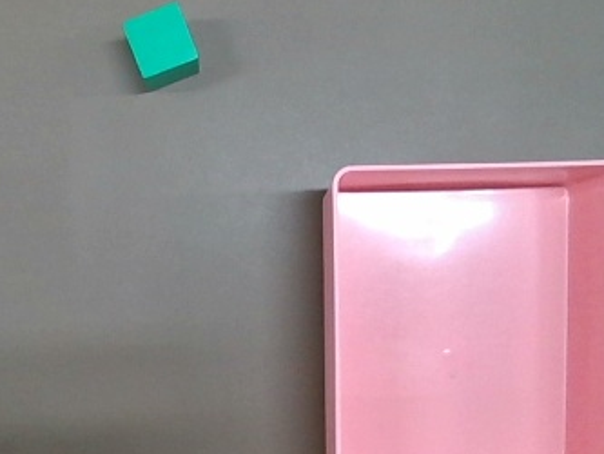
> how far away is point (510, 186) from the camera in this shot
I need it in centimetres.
65.9 centimetres
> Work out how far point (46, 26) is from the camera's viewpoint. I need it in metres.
0.616 metres
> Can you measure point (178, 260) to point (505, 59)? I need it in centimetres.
34.0 centimetres
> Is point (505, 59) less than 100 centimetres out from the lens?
yes
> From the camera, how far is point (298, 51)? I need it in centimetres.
64.4 centimetres
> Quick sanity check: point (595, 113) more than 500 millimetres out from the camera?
yes
